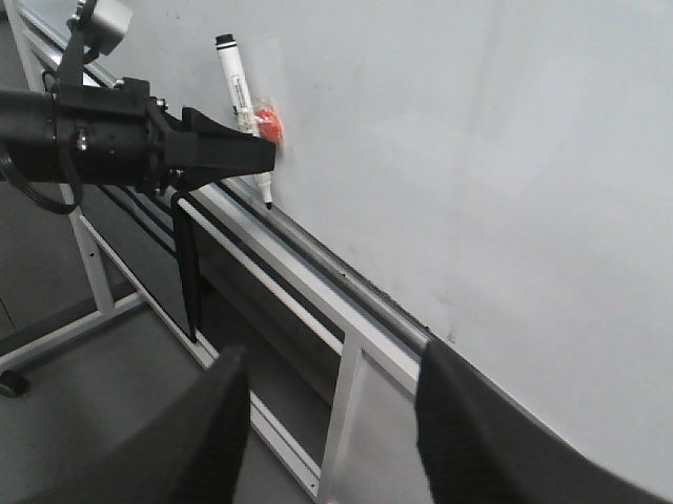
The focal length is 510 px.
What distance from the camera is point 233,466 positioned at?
0.097 m

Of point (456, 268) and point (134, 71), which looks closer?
point (456, 268)

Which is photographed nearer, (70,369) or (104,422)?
(104,422)

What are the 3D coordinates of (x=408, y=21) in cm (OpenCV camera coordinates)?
(3.6, -11.5, 27.0)

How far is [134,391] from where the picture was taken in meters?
1.196

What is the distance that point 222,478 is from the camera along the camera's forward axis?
3.46 inches

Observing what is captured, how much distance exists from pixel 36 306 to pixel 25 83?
50.6 cm

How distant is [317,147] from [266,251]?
152mm

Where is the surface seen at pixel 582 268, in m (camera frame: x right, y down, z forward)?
(0.119, 0.013, 0.255)

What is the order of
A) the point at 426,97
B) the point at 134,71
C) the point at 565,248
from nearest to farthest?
the point at 565,248 → the point at 426,97 → the point at 134,71

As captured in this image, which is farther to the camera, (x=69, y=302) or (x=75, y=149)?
(x=69, y=302)

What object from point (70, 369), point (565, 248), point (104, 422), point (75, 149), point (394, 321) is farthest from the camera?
point (70, 369)

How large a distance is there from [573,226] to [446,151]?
0.257ft

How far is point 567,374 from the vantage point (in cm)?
29.0

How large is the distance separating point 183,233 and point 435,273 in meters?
0.410

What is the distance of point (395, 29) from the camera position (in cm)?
27.9

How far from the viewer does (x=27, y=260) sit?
1.035 metres

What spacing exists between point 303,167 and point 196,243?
337mm

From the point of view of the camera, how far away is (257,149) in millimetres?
371

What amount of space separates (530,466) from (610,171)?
19.2 cm

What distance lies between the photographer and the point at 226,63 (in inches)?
14.97

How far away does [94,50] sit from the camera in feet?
1.061

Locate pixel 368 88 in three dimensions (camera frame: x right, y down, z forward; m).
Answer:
(0.017, -0.092, 0.311)
